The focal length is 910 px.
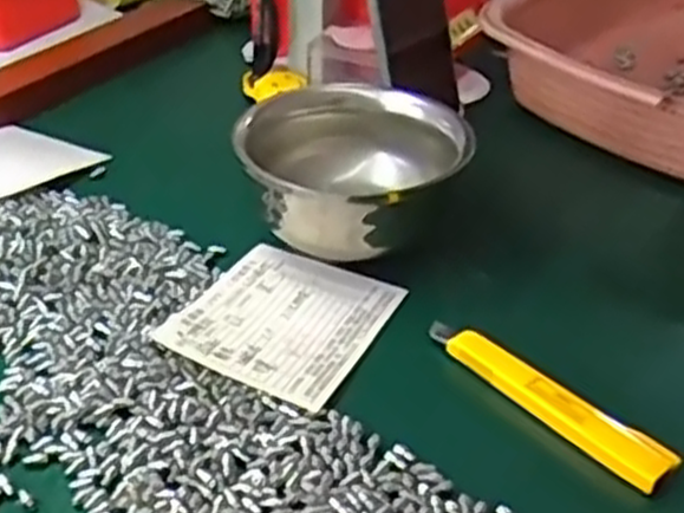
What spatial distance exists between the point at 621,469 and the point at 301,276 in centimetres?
19.0

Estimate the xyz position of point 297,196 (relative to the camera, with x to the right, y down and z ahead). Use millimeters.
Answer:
(-22, -29, 448)

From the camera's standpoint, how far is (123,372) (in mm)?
405

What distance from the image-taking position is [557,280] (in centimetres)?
48.6

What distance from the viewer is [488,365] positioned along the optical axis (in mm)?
419

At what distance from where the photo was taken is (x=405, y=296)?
0.48 m

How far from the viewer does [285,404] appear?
0.40 m

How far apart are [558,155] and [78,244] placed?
0.33 metres

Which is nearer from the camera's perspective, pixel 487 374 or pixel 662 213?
pixel 487 374

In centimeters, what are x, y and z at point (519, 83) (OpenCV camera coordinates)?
(12.4, -12.1, 64.2)

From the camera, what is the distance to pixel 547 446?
40.1cm

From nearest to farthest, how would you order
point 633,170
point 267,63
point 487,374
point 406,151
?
1. point 487,374
2. point 406,151
3. point 633,170
4. point 267,63

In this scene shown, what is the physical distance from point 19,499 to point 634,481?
0.816ft

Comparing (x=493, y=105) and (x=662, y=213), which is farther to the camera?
(x=493, y=105)

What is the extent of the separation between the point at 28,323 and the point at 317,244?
14.9 cm

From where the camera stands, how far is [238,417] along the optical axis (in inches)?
15.41

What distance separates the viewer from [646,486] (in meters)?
0.37

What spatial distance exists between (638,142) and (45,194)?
0.37 m

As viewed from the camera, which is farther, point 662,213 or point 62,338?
point 662,213

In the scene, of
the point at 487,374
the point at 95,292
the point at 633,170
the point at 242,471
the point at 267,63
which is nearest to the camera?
the point at 242,471

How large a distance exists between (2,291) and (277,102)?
0.18 m

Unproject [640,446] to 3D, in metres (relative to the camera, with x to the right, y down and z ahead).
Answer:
(0.125, 0.079, 0.381)

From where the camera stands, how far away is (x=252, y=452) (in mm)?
376
